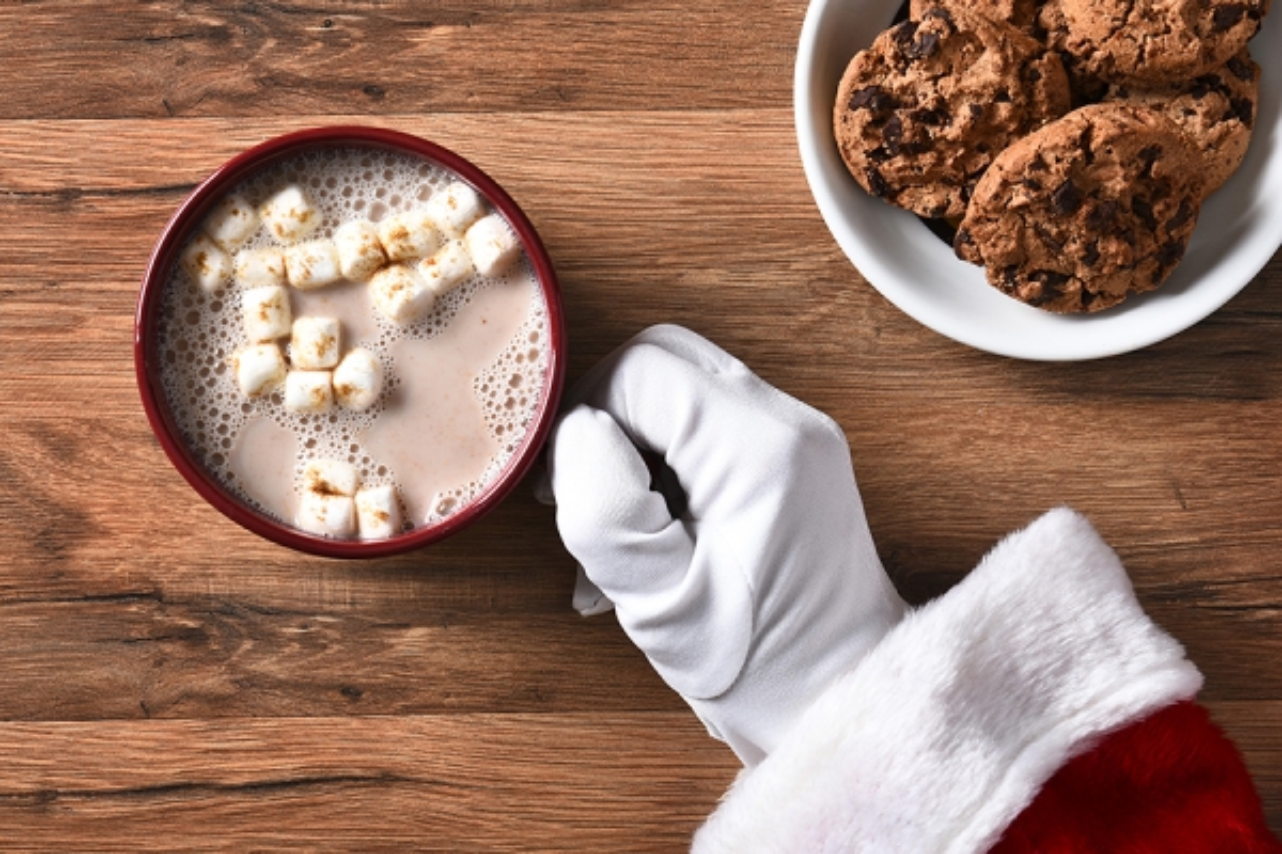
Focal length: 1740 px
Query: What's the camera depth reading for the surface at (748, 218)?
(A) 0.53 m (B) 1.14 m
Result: A
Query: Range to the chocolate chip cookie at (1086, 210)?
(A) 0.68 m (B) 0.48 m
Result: B
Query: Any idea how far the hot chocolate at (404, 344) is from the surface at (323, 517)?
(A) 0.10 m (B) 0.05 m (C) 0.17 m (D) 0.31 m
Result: B
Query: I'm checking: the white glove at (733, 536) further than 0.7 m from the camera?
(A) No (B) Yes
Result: A
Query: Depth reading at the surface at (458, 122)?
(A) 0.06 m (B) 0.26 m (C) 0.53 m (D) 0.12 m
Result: C
